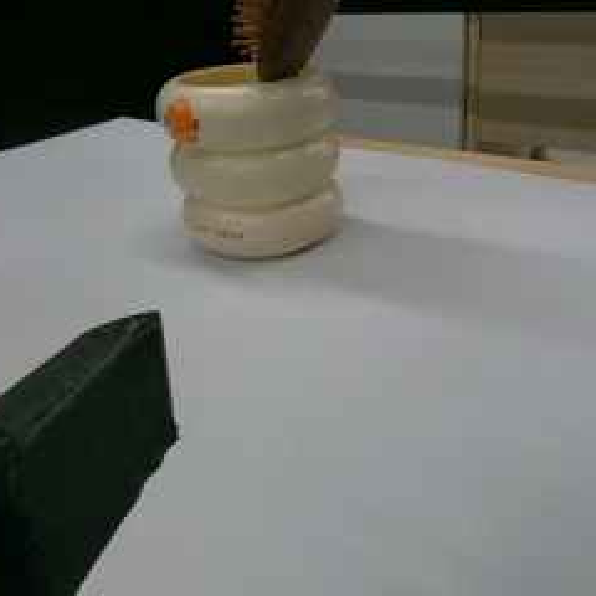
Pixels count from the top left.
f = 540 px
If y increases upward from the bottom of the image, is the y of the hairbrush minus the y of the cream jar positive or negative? Positive
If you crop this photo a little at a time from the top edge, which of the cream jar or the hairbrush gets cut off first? The hairbrush
